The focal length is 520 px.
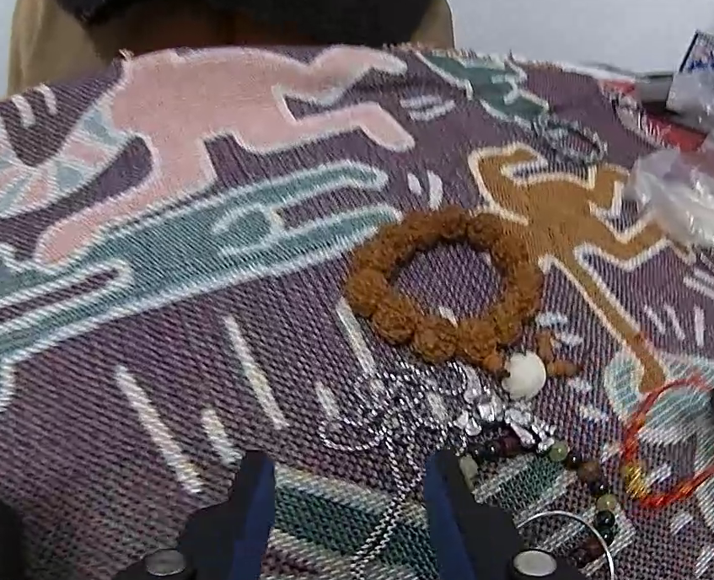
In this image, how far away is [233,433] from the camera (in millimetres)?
176

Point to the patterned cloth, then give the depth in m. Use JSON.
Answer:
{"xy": [88, 419], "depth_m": 0.168}

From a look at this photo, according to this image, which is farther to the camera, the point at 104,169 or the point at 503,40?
the point at 503,40

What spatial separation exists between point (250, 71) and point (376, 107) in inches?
3.55

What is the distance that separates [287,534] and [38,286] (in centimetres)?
15.6

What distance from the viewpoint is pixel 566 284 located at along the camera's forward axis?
0.259 meters

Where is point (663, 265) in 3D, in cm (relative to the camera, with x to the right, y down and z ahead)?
(19.5, -1.9, 29.0)

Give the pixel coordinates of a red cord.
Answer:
[691,444]

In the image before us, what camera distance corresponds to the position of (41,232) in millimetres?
226

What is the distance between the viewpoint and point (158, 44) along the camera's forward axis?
1.560 ft

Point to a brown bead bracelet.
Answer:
(440,284)

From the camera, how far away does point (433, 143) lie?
327mm

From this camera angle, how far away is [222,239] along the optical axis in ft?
0.784

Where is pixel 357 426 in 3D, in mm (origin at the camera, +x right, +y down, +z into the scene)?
(0, 50, 186)

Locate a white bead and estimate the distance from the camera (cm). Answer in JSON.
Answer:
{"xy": [527, 373], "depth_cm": 19.7}

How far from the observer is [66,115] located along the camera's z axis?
27.3cm

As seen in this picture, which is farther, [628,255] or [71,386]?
[628,255]

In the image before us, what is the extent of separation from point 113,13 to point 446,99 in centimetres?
32.6

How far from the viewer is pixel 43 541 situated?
0.443ft

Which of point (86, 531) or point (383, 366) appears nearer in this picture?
point (86, 531)

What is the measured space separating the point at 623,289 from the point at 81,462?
27.8cm
